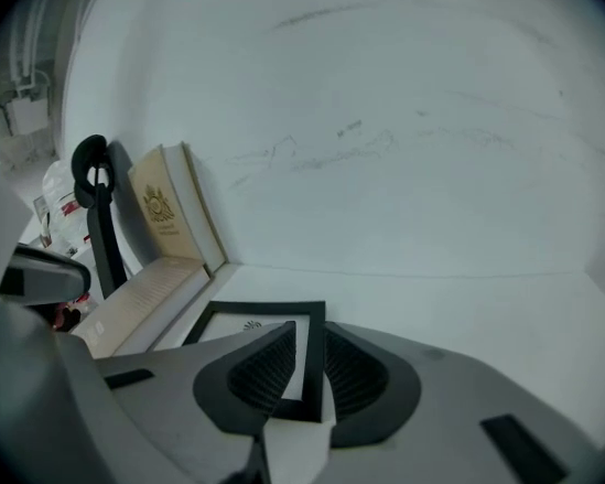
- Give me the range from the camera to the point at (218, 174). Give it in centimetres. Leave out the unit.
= 21.8
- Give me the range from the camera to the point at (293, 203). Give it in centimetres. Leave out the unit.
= 20.3
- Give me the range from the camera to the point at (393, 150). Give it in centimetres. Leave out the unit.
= 13.7
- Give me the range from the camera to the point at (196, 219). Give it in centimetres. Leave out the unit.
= 24.2
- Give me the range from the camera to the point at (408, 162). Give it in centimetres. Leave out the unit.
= 13.7
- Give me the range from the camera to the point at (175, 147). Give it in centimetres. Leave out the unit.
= 19.6
